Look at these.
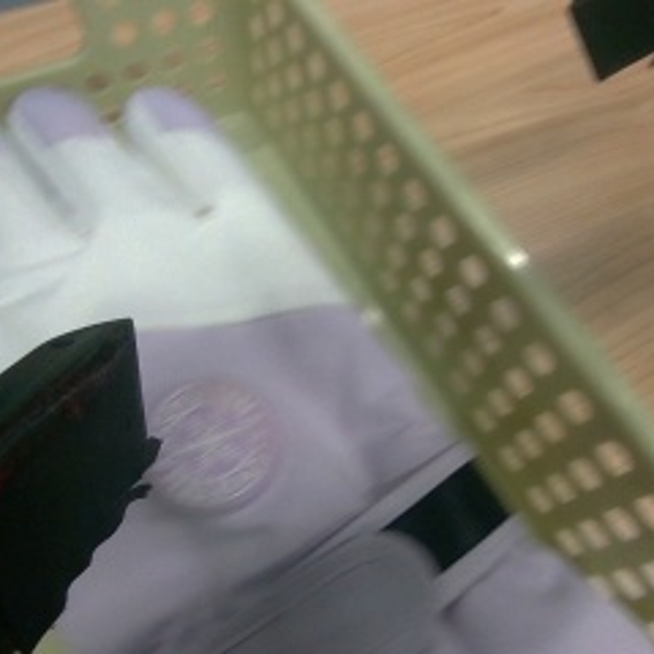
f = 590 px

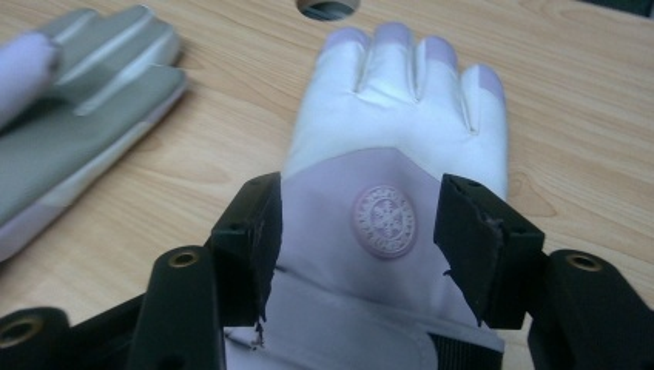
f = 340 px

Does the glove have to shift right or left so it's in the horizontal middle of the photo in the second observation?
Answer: Right.
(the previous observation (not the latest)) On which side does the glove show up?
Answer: Left.
